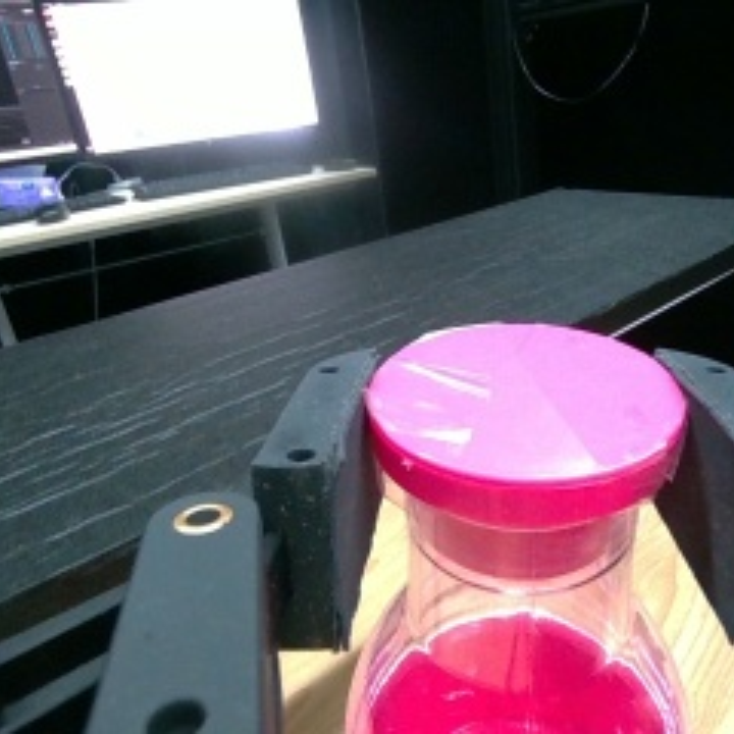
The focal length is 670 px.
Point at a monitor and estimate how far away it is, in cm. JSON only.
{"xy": [185, 68], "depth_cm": 168.8}
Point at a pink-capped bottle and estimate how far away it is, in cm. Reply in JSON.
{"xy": [527, 414], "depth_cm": 8.2}
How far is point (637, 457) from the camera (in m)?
0.074
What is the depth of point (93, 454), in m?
0.198
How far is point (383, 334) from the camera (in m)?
0.271
